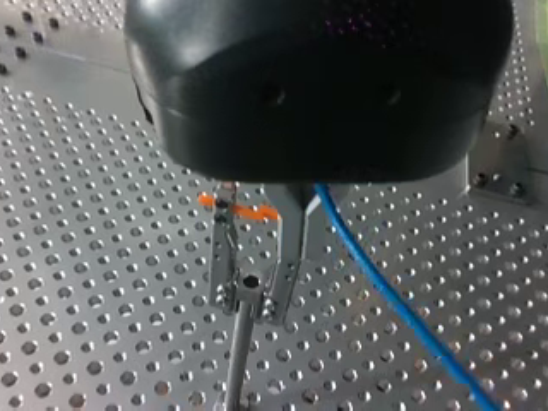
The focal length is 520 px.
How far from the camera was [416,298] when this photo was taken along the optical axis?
0.349 metres

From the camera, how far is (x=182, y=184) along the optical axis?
396 millimetres

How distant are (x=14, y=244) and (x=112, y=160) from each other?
9.9 centimetres

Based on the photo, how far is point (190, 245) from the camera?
36.0cm

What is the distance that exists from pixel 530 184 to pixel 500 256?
9.4 cm

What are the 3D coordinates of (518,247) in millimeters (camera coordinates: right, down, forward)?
(181, 31, 392)

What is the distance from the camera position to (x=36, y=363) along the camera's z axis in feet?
0.944

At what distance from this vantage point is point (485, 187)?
0.429 m

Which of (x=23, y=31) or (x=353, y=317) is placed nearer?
(x=353, y=317)

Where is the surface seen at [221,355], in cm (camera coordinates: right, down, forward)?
(-3.1, 8.8, 30.4)

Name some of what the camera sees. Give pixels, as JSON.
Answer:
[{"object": "cable", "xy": [382, 290]}]

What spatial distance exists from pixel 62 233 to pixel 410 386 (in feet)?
0.801

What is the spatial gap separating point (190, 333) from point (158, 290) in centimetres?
3.5

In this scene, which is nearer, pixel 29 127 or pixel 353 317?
pixel 353 317

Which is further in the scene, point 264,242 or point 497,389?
point 264,242

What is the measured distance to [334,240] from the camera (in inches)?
14.77

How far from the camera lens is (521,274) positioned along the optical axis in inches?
14.72

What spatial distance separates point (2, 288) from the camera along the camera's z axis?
317 mm
